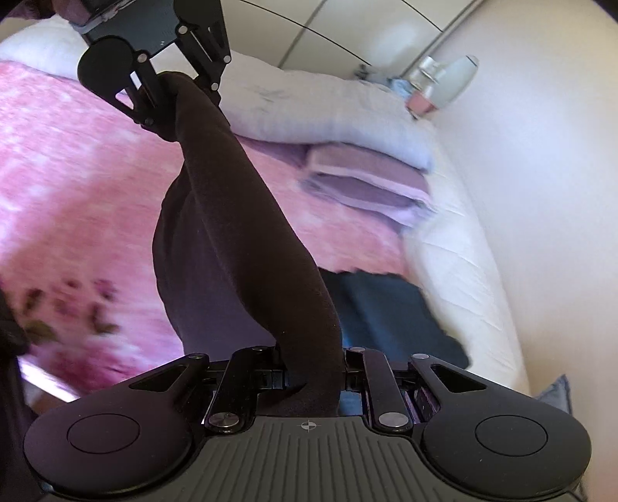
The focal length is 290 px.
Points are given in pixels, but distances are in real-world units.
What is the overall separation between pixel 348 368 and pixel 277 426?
4.3cm

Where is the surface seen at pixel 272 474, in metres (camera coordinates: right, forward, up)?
(-0.007, 0.042, -0.038)

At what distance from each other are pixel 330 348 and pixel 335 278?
0.44 meters

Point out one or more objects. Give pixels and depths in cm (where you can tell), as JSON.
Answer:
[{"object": "pale quilted duvet", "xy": [317, 108], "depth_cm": 75.3}, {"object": "dark brown garment", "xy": [240, 232]}]

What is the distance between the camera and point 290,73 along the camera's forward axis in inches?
36.15

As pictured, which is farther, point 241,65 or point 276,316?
point 241,65

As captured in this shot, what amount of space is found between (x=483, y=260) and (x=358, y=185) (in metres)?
0.45

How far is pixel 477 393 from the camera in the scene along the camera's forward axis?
0.206 ft

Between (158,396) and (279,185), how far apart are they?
76.4 centimetres

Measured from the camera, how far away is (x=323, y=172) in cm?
79.0

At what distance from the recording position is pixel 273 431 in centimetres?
5.4

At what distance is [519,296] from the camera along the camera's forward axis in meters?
0.72

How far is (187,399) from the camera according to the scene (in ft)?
0.21

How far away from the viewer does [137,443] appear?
44 mm

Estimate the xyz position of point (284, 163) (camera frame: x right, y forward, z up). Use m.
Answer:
(-0.083, 0.836, 0.318)

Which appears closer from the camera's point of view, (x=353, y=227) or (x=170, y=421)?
(x=170, y=421)

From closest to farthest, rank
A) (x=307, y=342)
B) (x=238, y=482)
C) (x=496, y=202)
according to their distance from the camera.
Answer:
1. (x=238, y=482)
2. (x=307, y=342)
3. (x=496, y=202)

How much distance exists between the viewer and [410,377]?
0.08 meters
